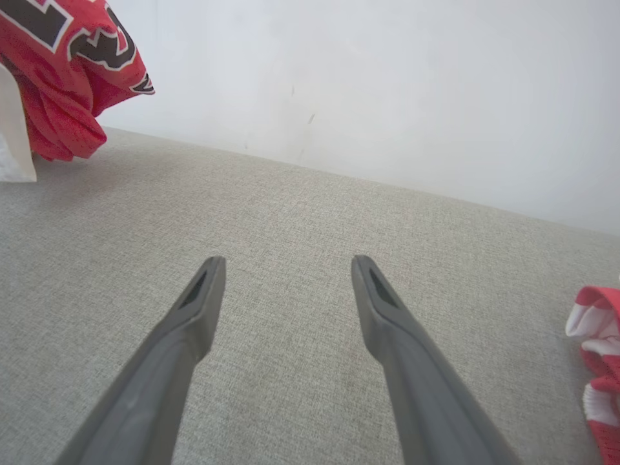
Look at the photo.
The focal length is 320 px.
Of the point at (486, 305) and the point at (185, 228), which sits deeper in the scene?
point at (185, 228)
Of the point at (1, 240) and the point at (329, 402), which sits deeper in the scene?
point at (1, 240)
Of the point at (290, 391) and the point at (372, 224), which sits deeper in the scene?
point at (372, 224)
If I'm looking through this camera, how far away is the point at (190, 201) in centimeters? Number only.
25.5
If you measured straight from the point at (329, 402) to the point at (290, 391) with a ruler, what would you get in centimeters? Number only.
1.8
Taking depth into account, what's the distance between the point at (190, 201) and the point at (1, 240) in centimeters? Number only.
13.1
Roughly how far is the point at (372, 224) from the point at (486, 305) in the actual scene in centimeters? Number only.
9.6
